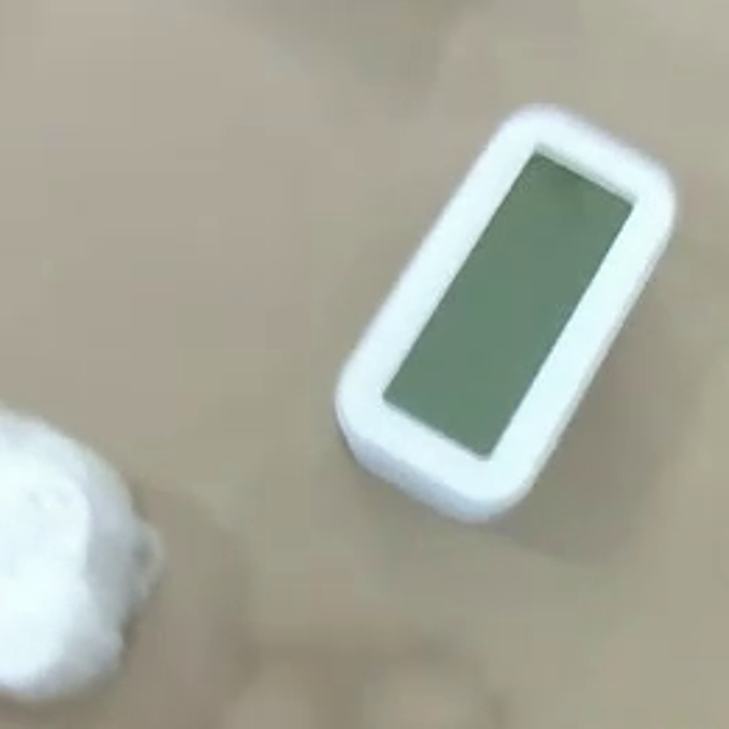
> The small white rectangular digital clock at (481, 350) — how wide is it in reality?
Close to 7.1 cm.
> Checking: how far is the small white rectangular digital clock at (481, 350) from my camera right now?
Maybe 32.6 cm.
